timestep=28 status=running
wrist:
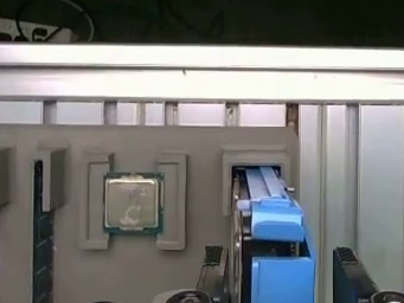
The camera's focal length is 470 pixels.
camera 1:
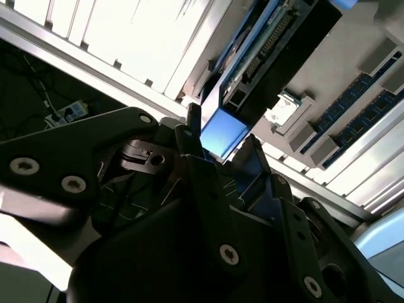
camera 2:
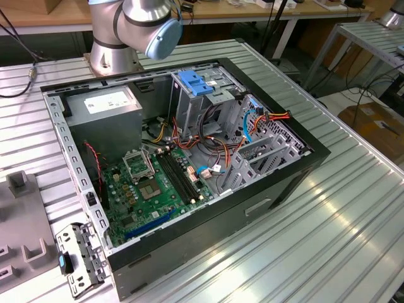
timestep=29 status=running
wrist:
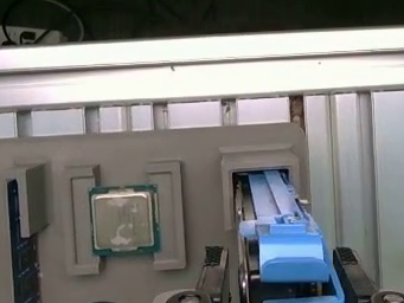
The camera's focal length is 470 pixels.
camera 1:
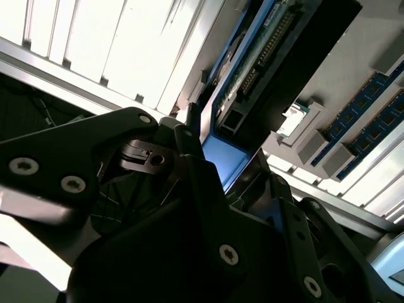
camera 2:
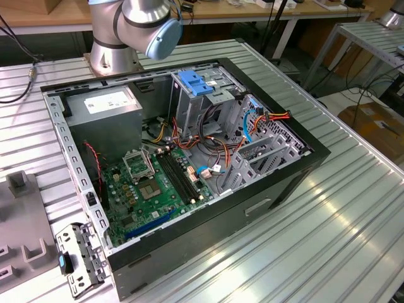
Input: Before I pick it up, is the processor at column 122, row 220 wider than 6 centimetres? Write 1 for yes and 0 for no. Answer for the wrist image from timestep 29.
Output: 0
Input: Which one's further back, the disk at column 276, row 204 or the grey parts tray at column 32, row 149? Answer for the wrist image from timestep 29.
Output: The grey parts tray.
